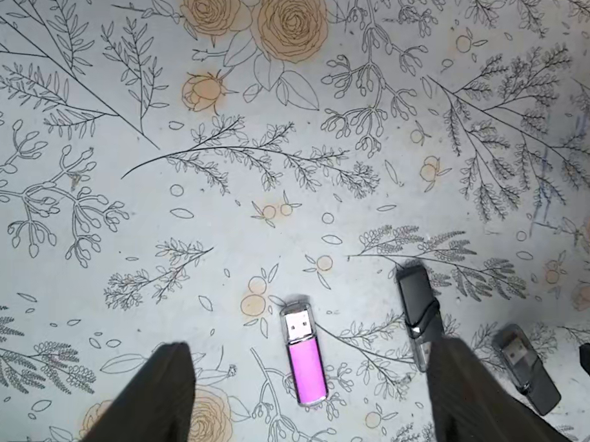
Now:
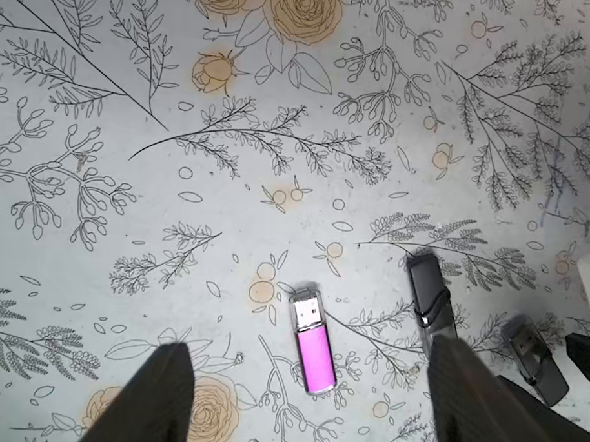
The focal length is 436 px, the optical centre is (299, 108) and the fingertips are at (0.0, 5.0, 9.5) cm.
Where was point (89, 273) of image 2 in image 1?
[84, 290]
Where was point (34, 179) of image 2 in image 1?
[30, 199]
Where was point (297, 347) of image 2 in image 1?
[289, 359]
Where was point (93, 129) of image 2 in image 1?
[87, 149]
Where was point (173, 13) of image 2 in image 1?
[162, 35]
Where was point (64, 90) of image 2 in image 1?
[58, 112]
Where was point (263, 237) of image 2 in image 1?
[254, 252]
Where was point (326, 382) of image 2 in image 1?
[319, 393]
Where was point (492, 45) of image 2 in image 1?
[477, 59]
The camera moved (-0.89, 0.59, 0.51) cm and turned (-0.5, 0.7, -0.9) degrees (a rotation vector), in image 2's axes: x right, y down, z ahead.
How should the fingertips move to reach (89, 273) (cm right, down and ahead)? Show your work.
Same point in image 1: (84, 290)
Lens distortion: small
With the camera's turn undone = (84, 290) rotated by (0.5, -0.7, 0.9) degrees = (75, 283)
Parallax in x = 75 - 89 = -14 px
Pixels from centre = 75 - 299 = -224 px
Depth = (focal length * move right - pixels from centre * move ahead) / parallax = (436 * (-0.89) - (-224) * 0.51) / (-14) = (-388.04 - (-114.24)) / (-14) = -273.8 / (-14) = 19.6 cm
Right of the camera: about -9.5 cm
Down from the camera: about 7.0 cm
Offset = (right, down, depth) - fingertips = (-9.5, 7.0, 19.6) - (0.0, 5.0, 9.5) = (-9.5, 2.0, 10.1) cm
Between the fingers? no
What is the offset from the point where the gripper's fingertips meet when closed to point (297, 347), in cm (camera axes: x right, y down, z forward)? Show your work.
Same point in image 1: (289, 359)
Lens distortion: small
With the camera's turn undone = (289, 359) rotated by (0.5, -0.7, 0.9) degrees = (280, 354)
Parallax in x = 280 - 297 = -17 px
Pixels from centre = 280 - 299 = -19 px
Depth = (focal length * move right - pixels from centre * move ahead) / parallax = (436 * (-0.89) - (-19) * 0.51) / (-17) = (-388.04 - (-9.69)) / (-17) = -378.35 / (-17) = 22.3 cm
Right of the camera: about -0.1 cm
Down from the camera: about 11.5 cm
Offset = (right, down, depth) - fingertips = (-0.1, 11.5, 22.3) - (0.0, 5.0, 9.5) = (-0.1, 6.5, 12.8) cm
Between the fingers? no
